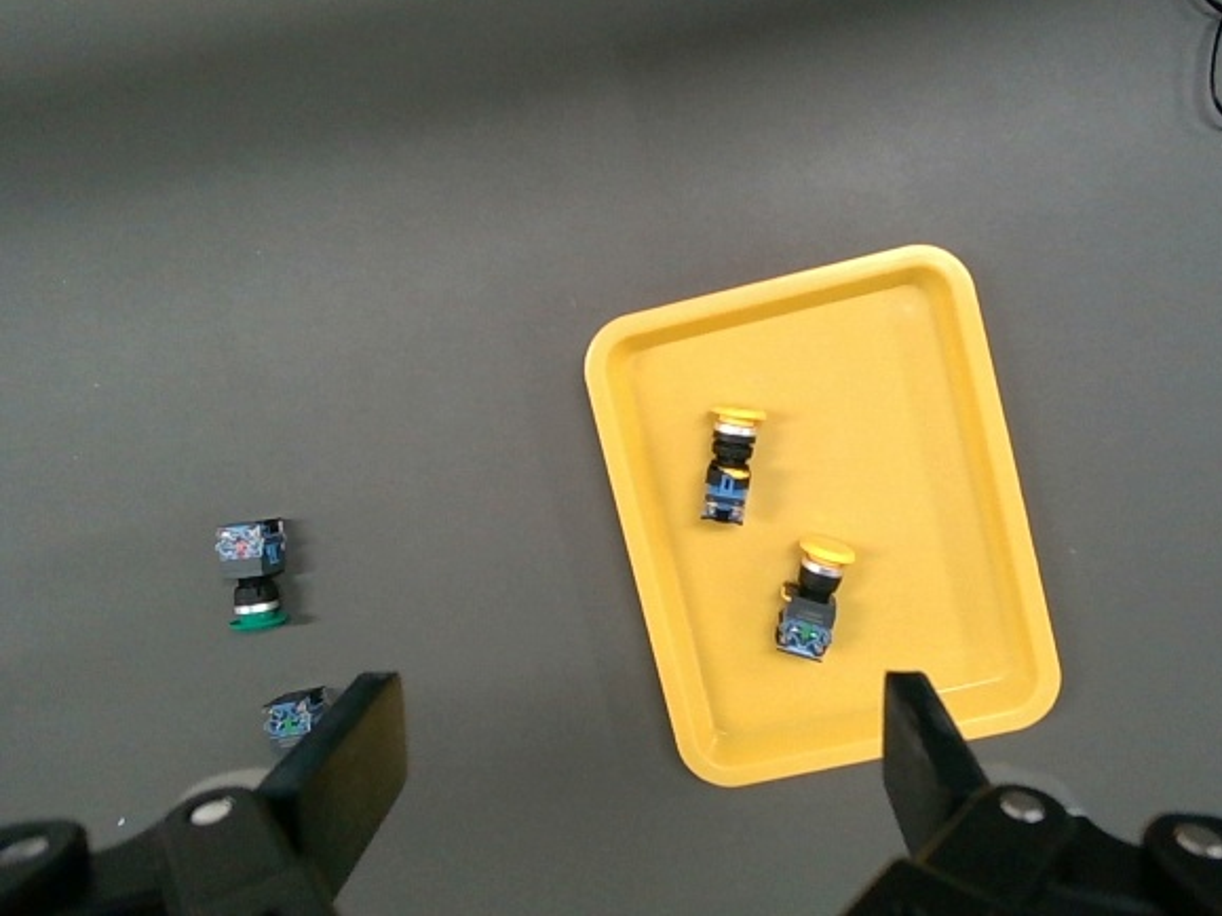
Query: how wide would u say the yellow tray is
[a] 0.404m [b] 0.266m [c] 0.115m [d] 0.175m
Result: b
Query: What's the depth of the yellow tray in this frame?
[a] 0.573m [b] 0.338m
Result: a
